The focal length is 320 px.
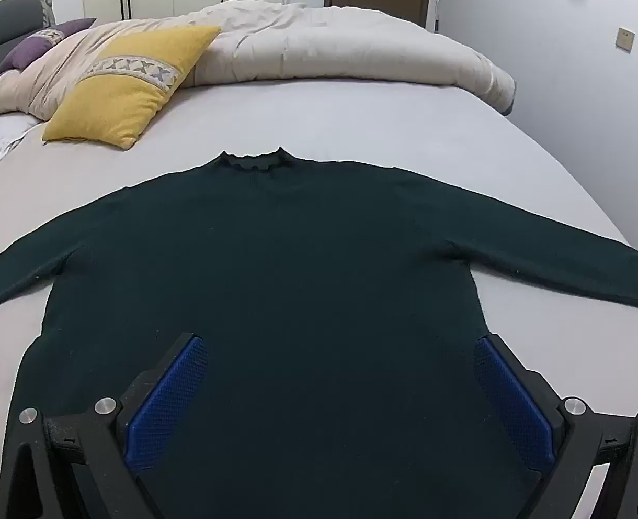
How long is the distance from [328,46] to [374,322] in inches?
27.28

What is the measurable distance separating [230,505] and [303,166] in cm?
40.4

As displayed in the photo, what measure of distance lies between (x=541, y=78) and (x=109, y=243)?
5.530 ft

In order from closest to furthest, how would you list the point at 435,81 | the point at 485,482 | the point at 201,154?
1. the point at 485,482
2. the point at 201,154
3. the point at 435,81

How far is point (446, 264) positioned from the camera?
12.50 inches

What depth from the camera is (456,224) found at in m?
0.360

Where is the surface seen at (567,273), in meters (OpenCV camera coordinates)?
(0.309, 0.020, 0.312)

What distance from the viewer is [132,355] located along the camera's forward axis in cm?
23.6

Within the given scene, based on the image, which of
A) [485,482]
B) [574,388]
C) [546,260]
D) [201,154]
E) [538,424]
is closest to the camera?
[538,424]

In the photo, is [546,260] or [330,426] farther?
[546,260]

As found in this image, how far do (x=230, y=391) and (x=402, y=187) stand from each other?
31.8 cm

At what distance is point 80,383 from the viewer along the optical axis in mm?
207

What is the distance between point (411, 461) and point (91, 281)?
1.145 ft

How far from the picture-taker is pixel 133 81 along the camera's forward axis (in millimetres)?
515

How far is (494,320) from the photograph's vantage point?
0.282 meters

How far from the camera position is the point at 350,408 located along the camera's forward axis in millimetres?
219

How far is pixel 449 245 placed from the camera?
0.333 metres

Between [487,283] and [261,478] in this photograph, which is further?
[487,283]

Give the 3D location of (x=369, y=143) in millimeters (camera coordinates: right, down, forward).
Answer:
(82, -191, 498)

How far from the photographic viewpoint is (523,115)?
4.082ft

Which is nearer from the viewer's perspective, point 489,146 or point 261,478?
point 261,478

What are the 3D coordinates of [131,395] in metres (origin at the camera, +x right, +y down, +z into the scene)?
(-0.055, 0.040, 0.077)

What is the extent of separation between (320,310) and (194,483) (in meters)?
0.180
